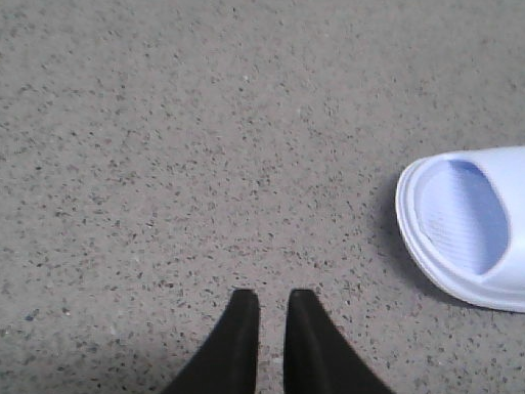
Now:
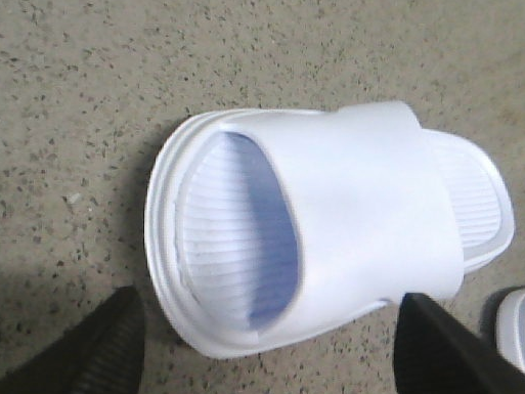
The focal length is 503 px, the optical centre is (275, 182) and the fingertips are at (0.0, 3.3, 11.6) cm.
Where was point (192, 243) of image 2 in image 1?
[428, 218]
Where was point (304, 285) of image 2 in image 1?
[512, 242]
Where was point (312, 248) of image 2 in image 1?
[519, 220]
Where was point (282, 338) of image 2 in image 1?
[501, 282]
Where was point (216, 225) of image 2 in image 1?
[445, 215]
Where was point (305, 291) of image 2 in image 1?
[514, 246]
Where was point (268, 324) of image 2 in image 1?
[488, 271]
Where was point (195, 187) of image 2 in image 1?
[428, 191]
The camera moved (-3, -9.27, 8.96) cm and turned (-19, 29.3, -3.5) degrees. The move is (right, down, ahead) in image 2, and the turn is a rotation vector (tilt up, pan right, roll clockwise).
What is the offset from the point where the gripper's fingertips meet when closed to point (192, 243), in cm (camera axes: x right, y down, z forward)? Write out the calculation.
Match in image 1: (428, 218)
Lens distortion: small
With the camera's turn undone = (428, 218) rotated by (19, -29.3, 3.5) degrees = (166, 47)
Parallax in y = 47 - 243 = -196 px
Pixels from centre = 47 - 182 = -135 px
Depth = (focal length * move down - pixels from centre * move ahead) / parallax = (503 * (-9.27) - (-135) * 8.96) / (-196) = (-4662.81 - (-1209.6)) / (-196) = -3453.21 / (-196) = 17.6 cm
Right of the camera = (x - centre x) * depth / focal length = (192 - 275) * 17.6 / 503 = -2.9 cm
Down from the camera = (y - centre y) * depth / focal length = (243 - 182) * 17.6 / 503 = 2.1 cm
Offset = (right, down, depth) - fingertips = (-2.9, 2.1, 17.6) - (0.0, 3.3, 11.6) = (-2.9, -1.2, 6.0) cm
Between the fingers? no
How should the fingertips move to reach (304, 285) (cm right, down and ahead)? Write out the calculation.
Match in image 1: (512, 242)
Lens distortion: small
With the camera's turn undone = (512, 242) rotated by (19, -29.3, 3.5) degrees = (240, 78)
Parallax in y = 78 - 285 = -207 px
Pixels from centre = 78 - 182 = -104 px
Depth = (focal length * move down - pixels from centre * move ahead) / parallax = (503 * (-9.27) - (-104) * 8.96) / (-207) = (-4662.81 - (-931.84)) / (-207) = -3730.97 / (-207) = 18.0 cm
Right of the camera = (x - centre x) * depth / focal length = (304 - 275) * 18.0 / 503 = 1.0 cm
Down from the camera = (y - centre y) * depth / focal length = (285 - 182) * 18.0 / 503 = 3.7 cm
Offset = (right, down, depth) - fingertips = (1.0, 3.7, 18.0) - (0.0, 3.3, 11.6) = (1.0, 0.4, 6.4) cm
Between the fingers? no
